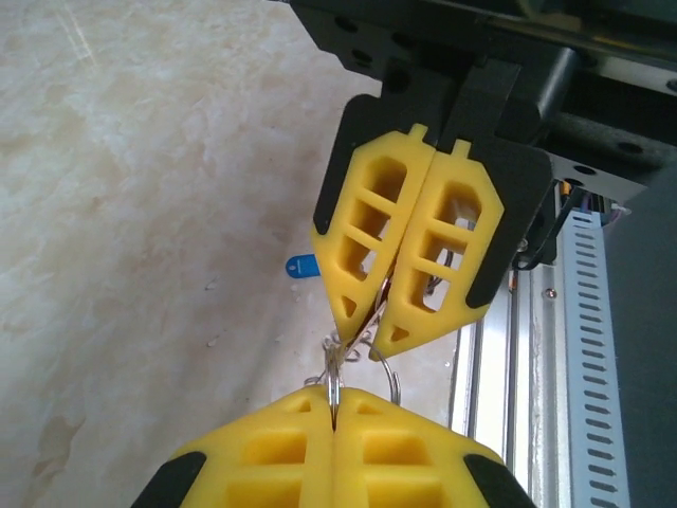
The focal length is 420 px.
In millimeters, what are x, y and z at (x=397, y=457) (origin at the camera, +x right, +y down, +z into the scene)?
(12, 36, 74)

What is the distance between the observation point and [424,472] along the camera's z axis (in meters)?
0.060

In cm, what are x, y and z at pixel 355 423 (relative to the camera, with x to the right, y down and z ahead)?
(0.4, 3.0, 7.4)

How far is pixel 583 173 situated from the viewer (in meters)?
0.126

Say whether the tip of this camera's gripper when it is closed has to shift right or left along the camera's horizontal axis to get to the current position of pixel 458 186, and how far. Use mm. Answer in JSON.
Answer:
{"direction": "right", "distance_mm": 30}

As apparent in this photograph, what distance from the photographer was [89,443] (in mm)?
299

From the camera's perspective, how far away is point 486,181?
9.6cm

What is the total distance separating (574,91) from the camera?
10.5 cm

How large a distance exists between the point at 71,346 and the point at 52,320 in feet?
0.105

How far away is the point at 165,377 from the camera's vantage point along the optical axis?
32.4 centimetres

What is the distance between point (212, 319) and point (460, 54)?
0.301m

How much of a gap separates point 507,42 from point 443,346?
0.936 ft

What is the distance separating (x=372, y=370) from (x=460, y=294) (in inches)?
9.46

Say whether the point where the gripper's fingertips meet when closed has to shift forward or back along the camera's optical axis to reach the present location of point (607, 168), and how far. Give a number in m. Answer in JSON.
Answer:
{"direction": "forward", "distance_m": 0.025}

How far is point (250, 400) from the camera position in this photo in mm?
318

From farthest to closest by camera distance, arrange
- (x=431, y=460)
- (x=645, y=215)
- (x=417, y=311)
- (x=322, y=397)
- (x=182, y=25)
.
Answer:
1. (x=182, y=25)
2. (x=645, y=215)
3. (x=417, y=311)
4. (x=322, y=397)
5. (x=431, y=460)

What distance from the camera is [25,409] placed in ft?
1.016

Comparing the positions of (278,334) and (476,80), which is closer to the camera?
(476,80)

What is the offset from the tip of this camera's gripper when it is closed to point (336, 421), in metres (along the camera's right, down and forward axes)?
(0.000, -0.004, -0.018)

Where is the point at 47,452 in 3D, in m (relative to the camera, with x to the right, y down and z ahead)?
(-0.204, 0.140, 0.296)

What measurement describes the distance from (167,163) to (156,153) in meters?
0.020

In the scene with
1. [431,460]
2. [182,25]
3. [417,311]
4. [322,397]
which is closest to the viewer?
[431,460]

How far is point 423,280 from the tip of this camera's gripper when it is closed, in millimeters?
42

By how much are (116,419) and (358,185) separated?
29.4 centimetres

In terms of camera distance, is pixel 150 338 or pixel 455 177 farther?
pixel 150 338

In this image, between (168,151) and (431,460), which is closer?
(431,460)

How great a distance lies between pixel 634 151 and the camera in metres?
0.109
